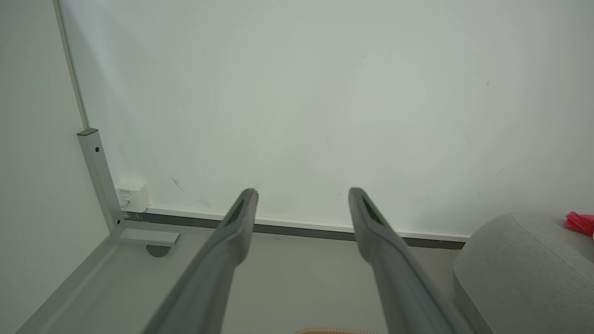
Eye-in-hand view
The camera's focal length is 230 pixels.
distant one of the surface at 364,34, the surface at 128,200 - the surface at 128,200
measured depth of the surface at 441,160 - 71.2 cm
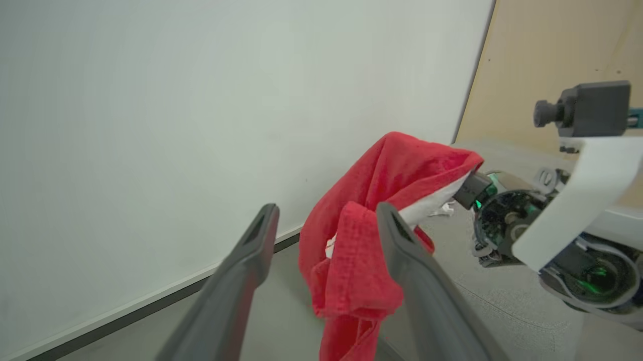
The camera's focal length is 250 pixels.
distant one of the surface at 121,325, the surface at 105,28 - the surface at 121,325
measured depth of the surface at 307,150 - 83.6 cm
